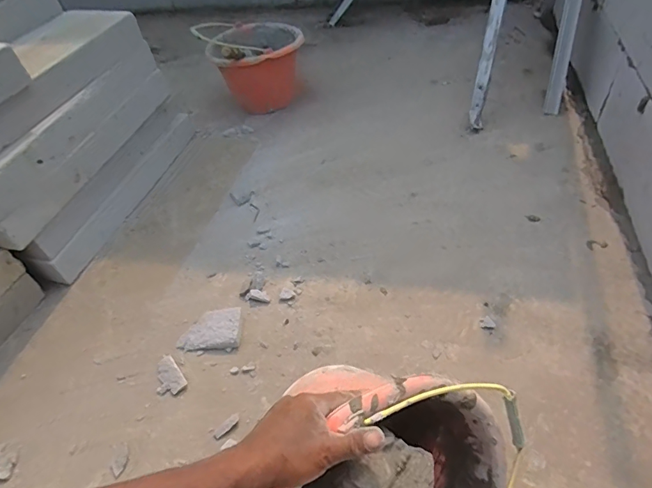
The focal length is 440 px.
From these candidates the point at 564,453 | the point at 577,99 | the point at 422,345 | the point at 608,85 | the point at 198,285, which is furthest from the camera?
the point at 577,99

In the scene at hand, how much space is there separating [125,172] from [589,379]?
1101 millimetres

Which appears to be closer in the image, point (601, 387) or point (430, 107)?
point (601, 387)

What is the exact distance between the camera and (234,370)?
0.801 meters

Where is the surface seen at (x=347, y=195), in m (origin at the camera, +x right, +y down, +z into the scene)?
(0.054, -0.123, 1.092)

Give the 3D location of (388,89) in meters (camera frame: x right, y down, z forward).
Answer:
(0.208, -0.513, 1.441)

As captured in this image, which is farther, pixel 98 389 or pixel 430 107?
pixel 430 107

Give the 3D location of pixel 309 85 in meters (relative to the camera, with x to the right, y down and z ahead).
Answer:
(-0.058, -0.539, 1.484)

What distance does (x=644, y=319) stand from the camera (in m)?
0.775

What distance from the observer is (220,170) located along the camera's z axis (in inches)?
48.09

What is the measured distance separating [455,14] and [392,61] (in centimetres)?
42.6

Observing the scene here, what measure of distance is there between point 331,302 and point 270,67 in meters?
0.781

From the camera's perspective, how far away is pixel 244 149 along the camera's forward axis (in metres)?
1.294

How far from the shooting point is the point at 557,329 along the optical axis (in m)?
0.784

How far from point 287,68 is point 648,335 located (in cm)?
111.9

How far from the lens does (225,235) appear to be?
1044 millimetres

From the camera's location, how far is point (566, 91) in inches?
50.07

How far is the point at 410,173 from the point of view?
3.675 ft

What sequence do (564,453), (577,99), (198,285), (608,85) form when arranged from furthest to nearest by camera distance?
(577,99) > (608,85) > (198,285) > (564,453)

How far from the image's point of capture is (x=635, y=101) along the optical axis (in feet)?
3.091

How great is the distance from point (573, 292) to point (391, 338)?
1.182 feet

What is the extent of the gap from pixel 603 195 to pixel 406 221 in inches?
17.55
